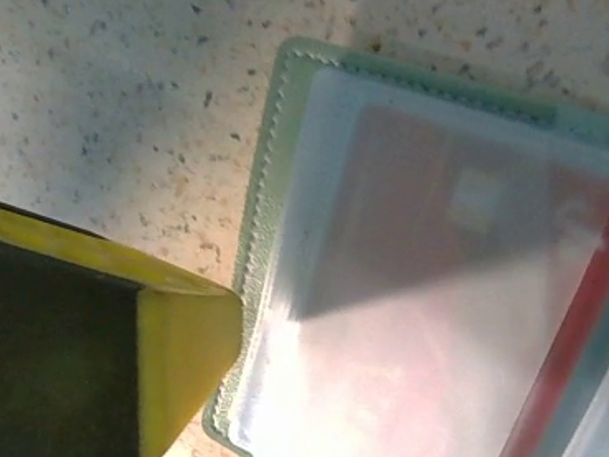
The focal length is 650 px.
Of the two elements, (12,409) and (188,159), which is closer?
(12,409)

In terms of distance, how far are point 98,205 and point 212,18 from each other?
0.068 m

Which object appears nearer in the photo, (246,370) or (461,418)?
(461,418)

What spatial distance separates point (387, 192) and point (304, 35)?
1.56 inches

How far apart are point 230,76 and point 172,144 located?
0.087ft

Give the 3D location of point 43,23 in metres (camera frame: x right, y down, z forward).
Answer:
(-0.080, -0.063, 0.197)

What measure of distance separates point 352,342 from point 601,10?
3.18 inches

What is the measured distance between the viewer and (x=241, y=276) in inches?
6.47

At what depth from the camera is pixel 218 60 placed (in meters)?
0.160

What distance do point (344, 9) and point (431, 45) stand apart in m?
0.022

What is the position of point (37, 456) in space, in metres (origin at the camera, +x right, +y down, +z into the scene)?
(-0.045, 0.039, 0.105)

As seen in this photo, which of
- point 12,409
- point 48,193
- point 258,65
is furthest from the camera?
point 48,193

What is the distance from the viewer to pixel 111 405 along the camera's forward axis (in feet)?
0.361

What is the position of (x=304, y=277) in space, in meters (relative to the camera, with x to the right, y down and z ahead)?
(0.000, 0.012, 0.153)

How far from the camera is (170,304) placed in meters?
0.114

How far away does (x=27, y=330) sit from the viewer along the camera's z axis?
3.94 inches

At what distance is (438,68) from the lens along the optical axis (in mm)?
130

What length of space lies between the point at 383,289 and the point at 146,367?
55mm

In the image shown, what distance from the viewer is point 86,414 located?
10.8 cm

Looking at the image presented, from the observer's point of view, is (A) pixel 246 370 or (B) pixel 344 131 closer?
(B) pixel 344 131

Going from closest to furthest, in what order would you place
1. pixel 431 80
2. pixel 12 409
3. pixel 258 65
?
pixel 12 409 → pixel 431 80 → pixel 258 65

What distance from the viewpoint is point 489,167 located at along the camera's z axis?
126 millimetres

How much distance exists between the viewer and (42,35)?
0.649ft
